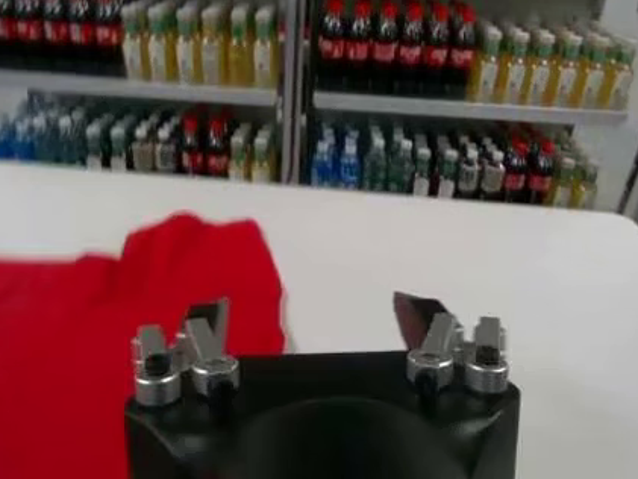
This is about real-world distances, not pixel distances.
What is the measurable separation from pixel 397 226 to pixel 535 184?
1.068 meters

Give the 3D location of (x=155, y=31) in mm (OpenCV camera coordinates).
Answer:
(-445, -566, 1355)

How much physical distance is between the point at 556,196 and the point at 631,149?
233mm

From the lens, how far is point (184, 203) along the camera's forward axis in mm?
613

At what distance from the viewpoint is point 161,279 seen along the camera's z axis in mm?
469

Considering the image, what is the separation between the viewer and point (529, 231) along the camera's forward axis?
0.603 metres

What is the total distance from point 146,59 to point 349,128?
63.4 cm

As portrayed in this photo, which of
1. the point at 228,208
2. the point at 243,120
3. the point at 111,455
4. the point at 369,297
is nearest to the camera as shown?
the point at 111,455

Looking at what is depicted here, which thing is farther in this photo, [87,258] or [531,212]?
[531,212]

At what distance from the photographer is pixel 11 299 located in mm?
437

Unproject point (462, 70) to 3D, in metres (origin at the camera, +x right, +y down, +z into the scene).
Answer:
(0.400, -0.469, 1.382)

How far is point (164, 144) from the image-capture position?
58.47 inches

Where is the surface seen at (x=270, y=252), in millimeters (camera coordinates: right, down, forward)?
(-49, 13, 512)

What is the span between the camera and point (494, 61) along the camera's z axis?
1.351 meters

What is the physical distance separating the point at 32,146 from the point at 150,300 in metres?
1.302

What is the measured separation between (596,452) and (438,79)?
1.224 metres

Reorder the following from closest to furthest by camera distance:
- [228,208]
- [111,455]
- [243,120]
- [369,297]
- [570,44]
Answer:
[111,455] < [369,297] < [228,208] < [570,44] < [243,120]

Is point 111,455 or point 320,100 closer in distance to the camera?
point 111,455

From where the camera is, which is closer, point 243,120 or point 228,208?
point 228,208

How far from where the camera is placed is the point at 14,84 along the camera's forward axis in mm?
1405

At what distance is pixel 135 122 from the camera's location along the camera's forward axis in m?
1.594

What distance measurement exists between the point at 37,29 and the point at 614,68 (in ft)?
5.171

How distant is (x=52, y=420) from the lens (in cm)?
32.9
